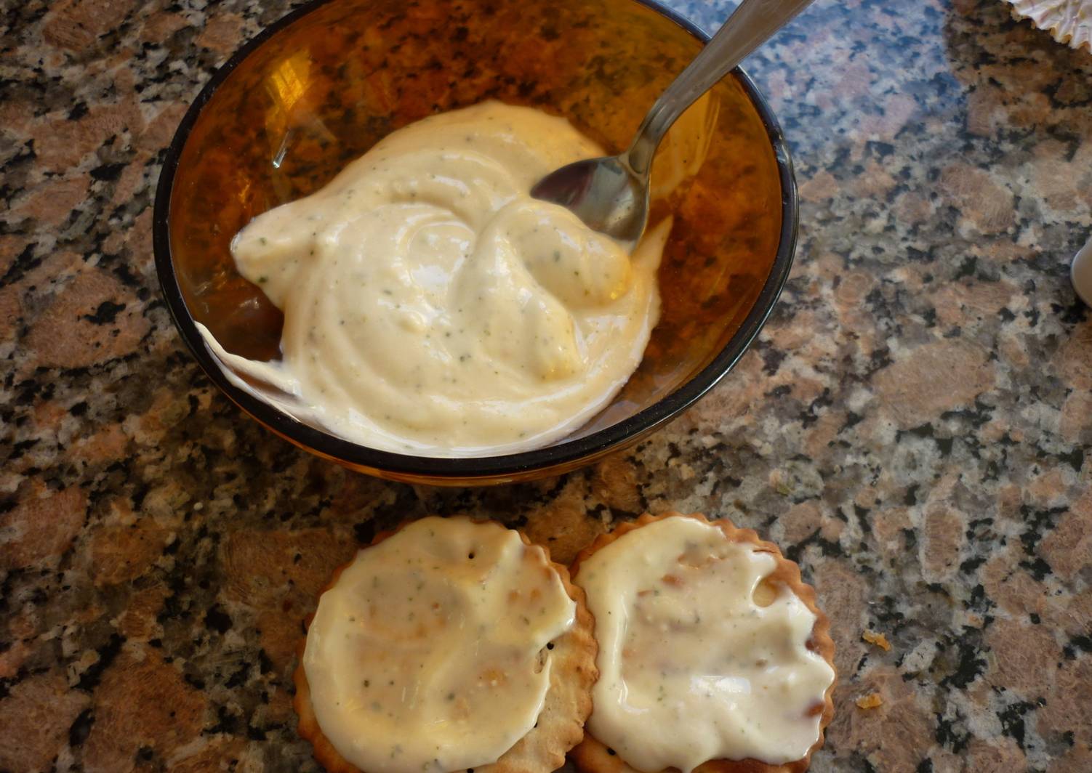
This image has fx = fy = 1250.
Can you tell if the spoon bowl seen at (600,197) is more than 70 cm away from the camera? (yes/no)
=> No.
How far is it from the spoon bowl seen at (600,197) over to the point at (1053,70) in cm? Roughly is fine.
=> Approx. 14 cm.
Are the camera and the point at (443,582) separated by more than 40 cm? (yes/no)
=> No.
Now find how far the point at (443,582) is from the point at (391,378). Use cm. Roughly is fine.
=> Approx. 4 cm.
